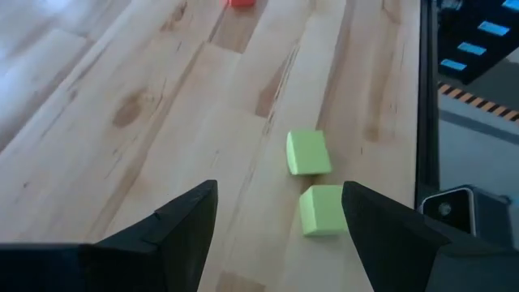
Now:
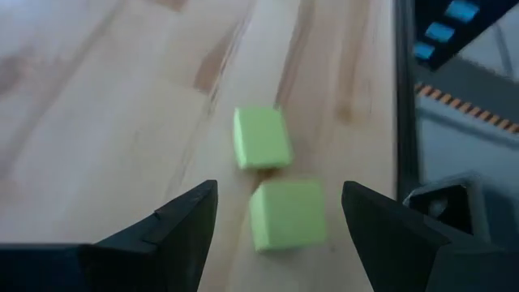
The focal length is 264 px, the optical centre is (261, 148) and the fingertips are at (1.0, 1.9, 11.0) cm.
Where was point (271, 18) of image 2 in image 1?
[313, 54]
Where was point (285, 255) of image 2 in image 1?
[329, 239]
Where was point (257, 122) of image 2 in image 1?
[305, 141]
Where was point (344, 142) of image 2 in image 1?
[372, 156]
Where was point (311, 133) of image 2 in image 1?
[346, 149]
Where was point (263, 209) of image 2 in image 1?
[312, 205]
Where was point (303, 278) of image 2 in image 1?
[343, 258]
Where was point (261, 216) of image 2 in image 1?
[310, 210]
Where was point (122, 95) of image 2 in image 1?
[205, 120]
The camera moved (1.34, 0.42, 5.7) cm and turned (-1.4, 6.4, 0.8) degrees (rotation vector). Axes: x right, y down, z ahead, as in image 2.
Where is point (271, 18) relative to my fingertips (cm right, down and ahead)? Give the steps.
In image 1: (313, 54)
Lens distortion: small
With the camera's turn undone = (313, 54) rotated by (1.4, -6.4, -0.8) degrees = (282, 48)
Parallax in y = 48 - 18 = 30 px
Pixels from centre = 48 - 148 = -100 px
Depth = (focal length * move down - pixels from centre * move ahead) / parallax = (264 * 0.42 - (-100) * 5.7) / 30 = (110.88 - (-570)) / 30 = 680.88 / 30 = 22.7 cm
Right of the camera = (x - centre x) * depth / focal length = (271 - 261) * 22.7 / 264 = 0.9 cm
Down from the camera = (y - centre y) * depth / focal length = (18 - 148) * 22.7 / 264 = -11.2 cm
From the fingertips = (right, down, depth) - fingertips = (0.9, -11.2, 22.7) - (1.0, 1.9, 11.0) = (-0.1, -13.1, 11.7) cm
If I closed now, would that point be between the fingertips? no
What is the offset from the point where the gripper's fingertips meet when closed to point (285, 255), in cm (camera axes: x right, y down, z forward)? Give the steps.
In image 1: (329, 239)
Lens distortion: small
With the camera's turn undone = (329, 239) rotated by (1.4, -6.4, -0.8) degrees = (299, 229)
Parallax in y = 229 - 255 = -26 px
Pixels from centre = 229 - 148 = 81 px
Depth = (focal length * move down - pixels from centre * move ahead) / parallax = (264 * 0.42 - 81 * 5.7) / (-26) = (110.88 - 461.7) / (-26) = -350.82 / (-26) = 13.5 cm
Right of the camera = (x - centre x) * depth / focal length = (285 - 261) * 13.5 / 264 = 1.2 cm
Down from the camera = (y - centre y) * depth / focal length = (255 - 148) * 13.5 / 264 = 5.5 cm
From the fingertips = (right, down, depth) - fingertips = (1.2, 5.5, 13.5) - (1.0, 1.9, 11.0) = (0.2, 3.6, 2.5) cm
If I closed now, would that point be between the fingertips? no
